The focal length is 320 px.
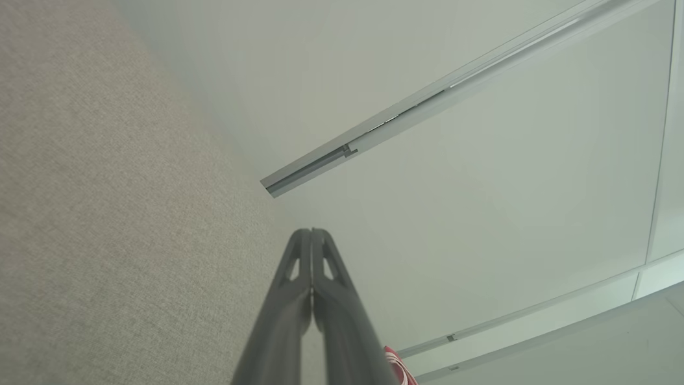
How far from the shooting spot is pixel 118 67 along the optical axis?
271 mm

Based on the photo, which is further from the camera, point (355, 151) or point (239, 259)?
point (355, 151)

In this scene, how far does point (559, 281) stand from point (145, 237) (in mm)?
1270

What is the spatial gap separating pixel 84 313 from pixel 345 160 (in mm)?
684

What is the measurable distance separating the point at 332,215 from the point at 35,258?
0.77 metres

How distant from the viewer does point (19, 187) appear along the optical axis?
0.15 metres

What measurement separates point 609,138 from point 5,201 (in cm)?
105.7

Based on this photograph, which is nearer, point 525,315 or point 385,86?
point 385,86

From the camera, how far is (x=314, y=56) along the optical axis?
670 mm

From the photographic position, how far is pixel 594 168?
0.85 m

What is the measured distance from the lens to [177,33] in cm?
59.4

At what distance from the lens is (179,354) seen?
7.51 inches

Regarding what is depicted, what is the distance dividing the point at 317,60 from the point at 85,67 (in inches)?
19.65

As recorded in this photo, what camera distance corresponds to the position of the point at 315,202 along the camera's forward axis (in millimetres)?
865

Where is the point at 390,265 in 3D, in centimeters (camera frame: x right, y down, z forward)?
(15.9, 23.6, 102.4)

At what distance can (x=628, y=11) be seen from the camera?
25.02 inches

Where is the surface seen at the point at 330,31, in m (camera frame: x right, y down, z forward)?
(-0.023, -0.320, 0.650)

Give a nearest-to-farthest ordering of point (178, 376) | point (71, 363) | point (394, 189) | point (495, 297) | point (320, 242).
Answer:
point (320, 242) < point (71, 363) < point (178, 376) < point (394, 189) < point (495, 297)

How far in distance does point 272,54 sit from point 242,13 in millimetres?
89

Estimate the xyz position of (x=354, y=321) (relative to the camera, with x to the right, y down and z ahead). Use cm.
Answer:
(0.3, 3.0, 7.1)

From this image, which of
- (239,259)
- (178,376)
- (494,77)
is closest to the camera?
(178,376)

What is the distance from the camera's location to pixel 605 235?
3.220ft
